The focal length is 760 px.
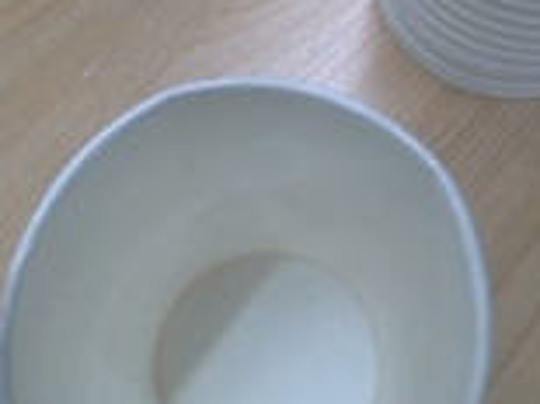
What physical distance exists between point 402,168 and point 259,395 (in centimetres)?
8.3

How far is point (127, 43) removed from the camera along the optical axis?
0.694ft

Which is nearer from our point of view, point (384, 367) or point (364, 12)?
point (384, 367)

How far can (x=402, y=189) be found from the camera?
0.127m

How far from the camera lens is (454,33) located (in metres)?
0.181

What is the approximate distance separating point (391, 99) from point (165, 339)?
86mm

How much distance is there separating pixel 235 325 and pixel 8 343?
0.300 feet

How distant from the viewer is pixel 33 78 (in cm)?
21.0

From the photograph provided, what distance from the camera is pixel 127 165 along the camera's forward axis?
127 millimetres

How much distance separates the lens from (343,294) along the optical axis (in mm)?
188

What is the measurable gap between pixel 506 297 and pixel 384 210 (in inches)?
2.49

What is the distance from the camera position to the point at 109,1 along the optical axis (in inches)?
8.51

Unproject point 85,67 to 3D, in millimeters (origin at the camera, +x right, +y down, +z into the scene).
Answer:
(-52, -38, 210)

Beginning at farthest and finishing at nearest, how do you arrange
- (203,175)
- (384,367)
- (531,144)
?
(531,144), (384,367), (203,175)

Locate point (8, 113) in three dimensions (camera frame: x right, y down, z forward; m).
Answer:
(-0.072, -0.025, 0.208)

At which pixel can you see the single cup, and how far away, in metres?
(245, 336), 0.186 metres

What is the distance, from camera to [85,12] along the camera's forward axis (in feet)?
0.707

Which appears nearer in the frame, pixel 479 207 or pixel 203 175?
pixel 203 175
